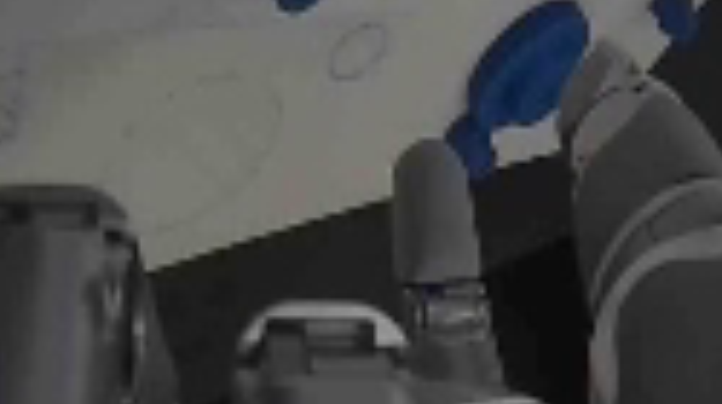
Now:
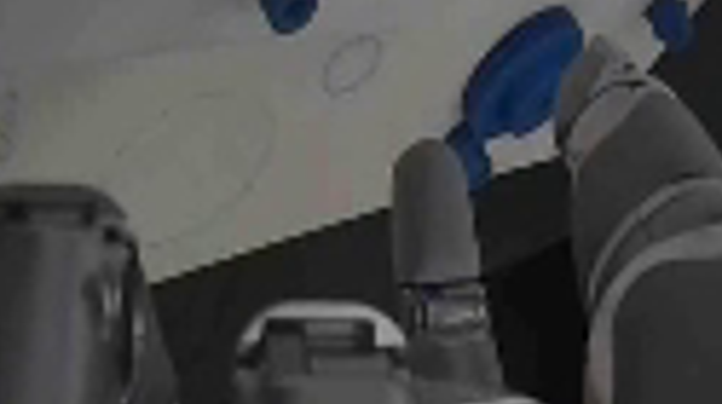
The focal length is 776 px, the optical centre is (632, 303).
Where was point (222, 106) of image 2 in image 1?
[228, 90]
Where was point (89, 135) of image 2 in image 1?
[96, 115]
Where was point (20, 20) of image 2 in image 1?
out of view
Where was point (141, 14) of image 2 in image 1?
out of view
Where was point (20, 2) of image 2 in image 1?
out of view
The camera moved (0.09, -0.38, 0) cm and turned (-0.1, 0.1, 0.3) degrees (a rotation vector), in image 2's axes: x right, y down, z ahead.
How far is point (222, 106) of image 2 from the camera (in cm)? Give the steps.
Same point in image 1: (228, 90)
Lens distortion: too large to triangulate
Estimated depth ~ 21.2 cm
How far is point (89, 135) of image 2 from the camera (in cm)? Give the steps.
Same point in image 1: (96, 115)
Lens distortion: too large to triangulate
Estimated depth ~ 17.7 cm
